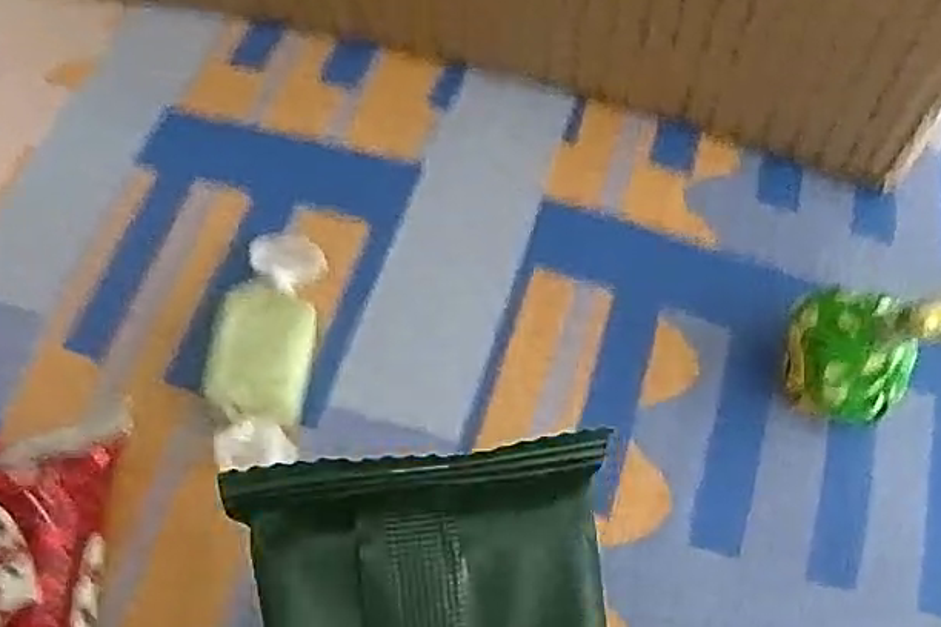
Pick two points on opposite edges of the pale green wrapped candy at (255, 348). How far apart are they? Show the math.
Actual span ≈ 1.9 cm
Endpoints: (209, 341), (314, 359)
Apparent span = √((314 − 209)² + (359 − 341)²) = 107 px
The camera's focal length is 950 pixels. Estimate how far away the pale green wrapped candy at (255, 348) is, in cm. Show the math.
Depth = focal length × actual span ÷ apparent span = 950 × 1.9 ÷ 107 = 16.9 cm
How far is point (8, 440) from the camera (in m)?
0.168
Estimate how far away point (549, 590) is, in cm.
11.8
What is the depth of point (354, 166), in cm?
19.4
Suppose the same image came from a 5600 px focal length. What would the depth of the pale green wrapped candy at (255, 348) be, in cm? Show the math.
Depth = focal length × actual span ÷ apparent span = 5600 × 1.9 ÷ 107 = 99.4 cm
